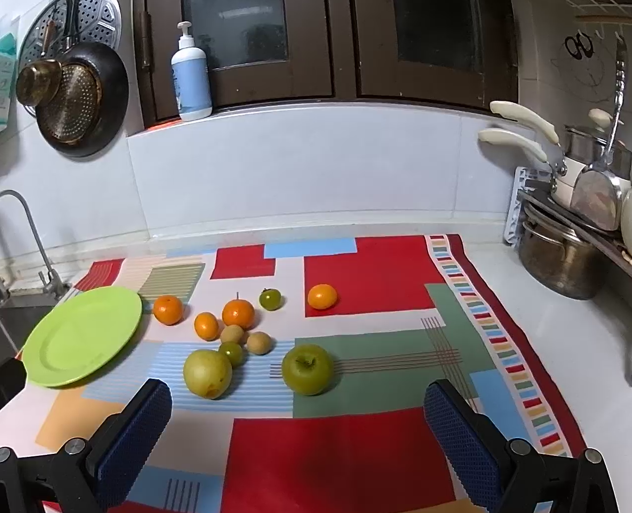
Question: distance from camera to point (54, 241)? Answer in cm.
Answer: Roughly 51.8 centimeters

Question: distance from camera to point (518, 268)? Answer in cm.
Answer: Roughly 47.1 centimeters

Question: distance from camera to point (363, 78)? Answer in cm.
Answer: Roughly 48.4 centimeters

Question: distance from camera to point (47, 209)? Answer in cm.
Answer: Roughly 47.9 centimeters

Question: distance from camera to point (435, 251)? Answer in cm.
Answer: Roughly 50.7 centimeters

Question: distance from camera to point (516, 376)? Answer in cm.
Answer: Roughly 27.0 centimeters

